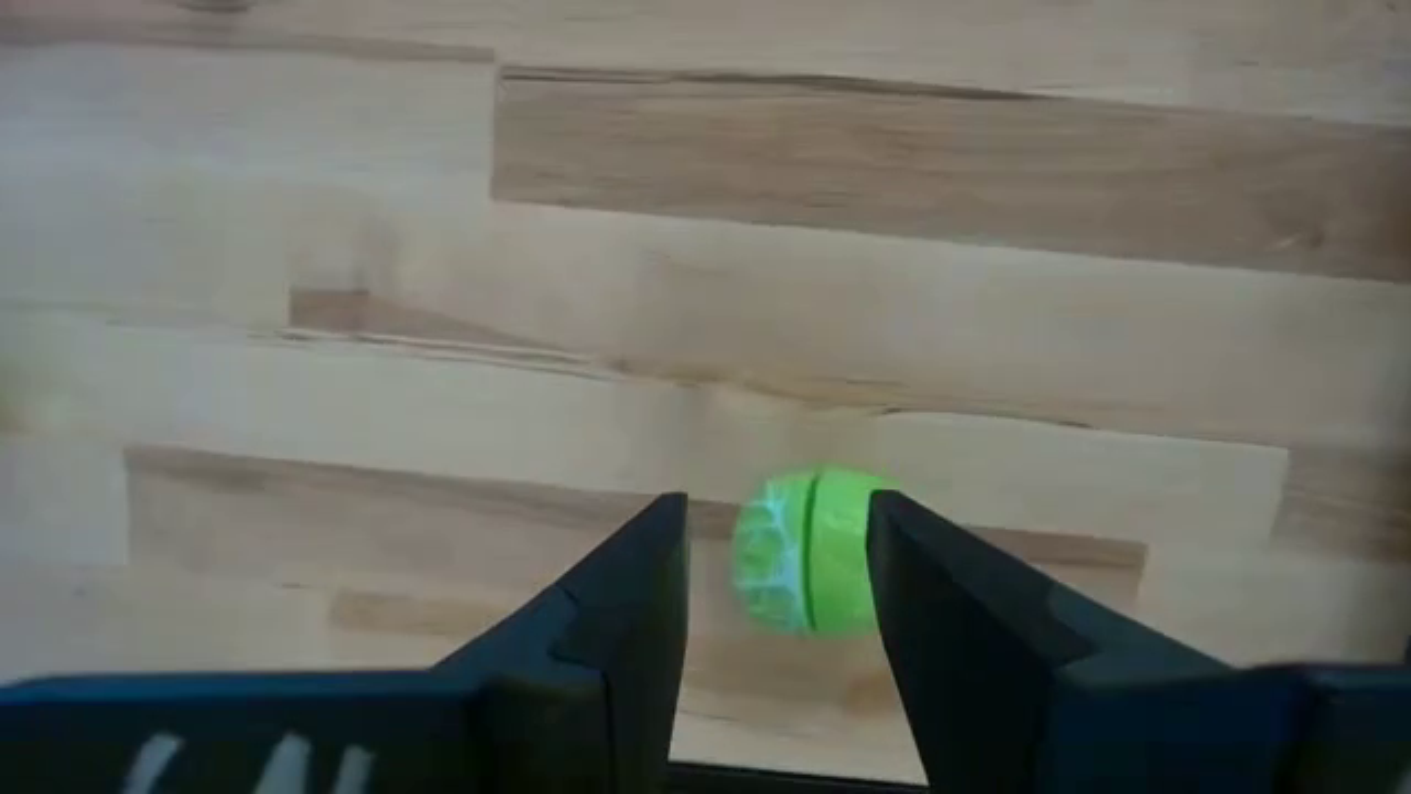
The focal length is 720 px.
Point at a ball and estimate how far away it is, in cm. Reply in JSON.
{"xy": [801, 581], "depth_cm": 19.4}
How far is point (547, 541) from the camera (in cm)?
23.6
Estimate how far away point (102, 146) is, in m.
0.221
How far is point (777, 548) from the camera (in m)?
0.196
